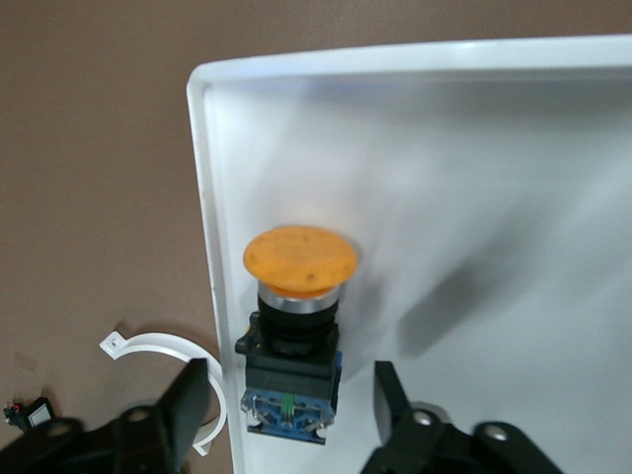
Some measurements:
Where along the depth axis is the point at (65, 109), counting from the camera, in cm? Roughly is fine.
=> 36
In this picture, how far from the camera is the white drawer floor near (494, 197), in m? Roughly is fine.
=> 0.13
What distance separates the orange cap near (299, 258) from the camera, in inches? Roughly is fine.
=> 5
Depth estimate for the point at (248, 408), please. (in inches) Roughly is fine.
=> 6
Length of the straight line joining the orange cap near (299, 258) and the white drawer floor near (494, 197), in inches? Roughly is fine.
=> 3
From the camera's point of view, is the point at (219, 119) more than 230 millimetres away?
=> No
